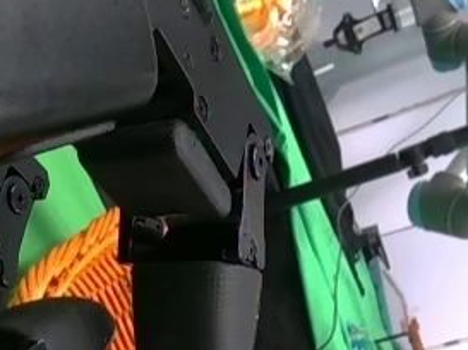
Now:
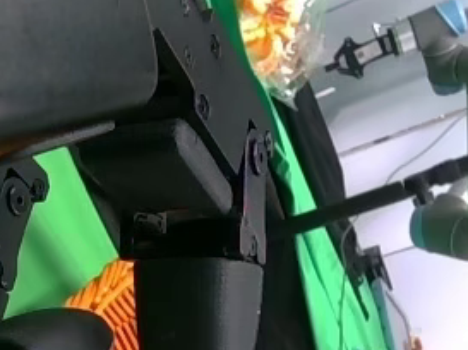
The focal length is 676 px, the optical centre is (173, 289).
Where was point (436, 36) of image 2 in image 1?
[435, 12]
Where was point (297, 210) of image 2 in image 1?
[293, 182]
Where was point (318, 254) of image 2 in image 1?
[313, 229]
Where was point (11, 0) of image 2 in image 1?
on the gripper
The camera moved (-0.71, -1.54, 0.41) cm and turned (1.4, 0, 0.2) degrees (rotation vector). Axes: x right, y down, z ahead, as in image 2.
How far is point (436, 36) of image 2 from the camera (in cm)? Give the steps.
Same point in image 1: (435, 12)
Lens distortion: small
With the camera's turn undone = (435, 12) rotated by (-1.4, 0, -0.2) degrees = (432, 30)
Shift in y = 30 - 36 = -6 px, too small to triangulate
Depth ≈ 129.8 cm
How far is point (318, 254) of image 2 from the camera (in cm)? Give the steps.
Same point in image 1: (313, 229)
Lens distortion: small
With the camera's turn undone = (313, 229) rotated by (-1.4, 0, -0.2) degrees = (313, 245)
Shift in y = 245 - 254 = -9 px, too small to triangulate
Depth ≈ 97.3 cm
